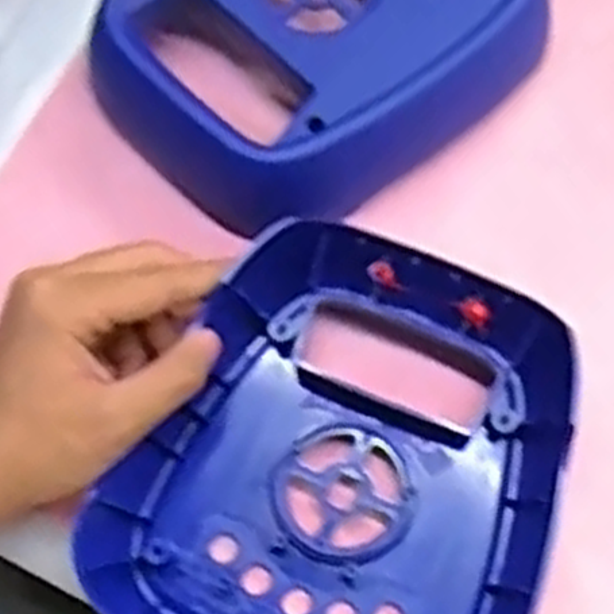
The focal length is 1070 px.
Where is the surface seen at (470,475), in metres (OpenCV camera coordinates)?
(0.066, 0.069, 0.426)

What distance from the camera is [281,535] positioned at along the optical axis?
413 mm

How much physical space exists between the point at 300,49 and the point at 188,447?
17.3cm

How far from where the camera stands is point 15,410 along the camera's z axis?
392 millimetres

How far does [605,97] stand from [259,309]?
0.183 metres

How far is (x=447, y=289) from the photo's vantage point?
42.7 cm

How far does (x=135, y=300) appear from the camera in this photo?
40.6 centimetres

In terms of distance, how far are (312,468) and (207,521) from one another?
0.047 metres

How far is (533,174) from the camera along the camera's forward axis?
47.3 cm

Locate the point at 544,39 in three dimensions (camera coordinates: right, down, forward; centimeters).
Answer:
(10.8, -11.9, 49.3)

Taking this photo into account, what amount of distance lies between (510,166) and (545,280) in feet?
0.177

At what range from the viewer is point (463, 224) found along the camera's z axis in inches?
18.49

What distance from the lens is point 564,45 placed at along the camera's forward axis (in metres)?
0.491

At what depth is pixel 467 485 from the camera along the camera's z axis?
1.392ft

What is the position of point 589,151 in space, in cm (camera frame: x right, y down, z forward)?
(12.4, -6.7, 47.4)

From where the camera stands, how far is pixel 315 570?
0.414 m
